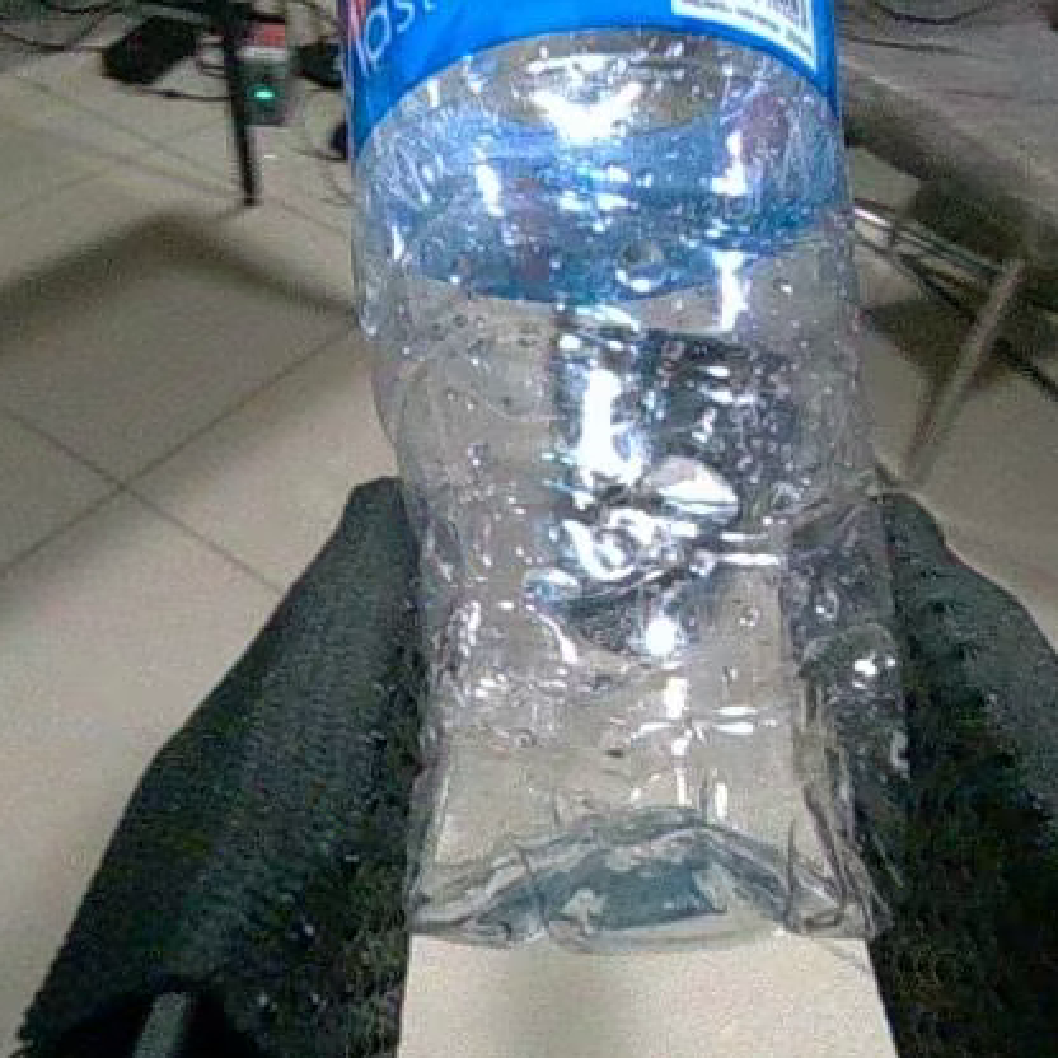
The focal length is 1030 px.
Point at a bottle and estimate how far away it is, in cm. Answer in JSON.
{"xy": [614, 415], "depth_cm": 8.2}
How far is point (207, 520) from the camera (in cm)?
106.1
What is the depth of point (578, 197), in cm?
8.2
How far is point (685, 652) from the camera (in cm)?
7.9
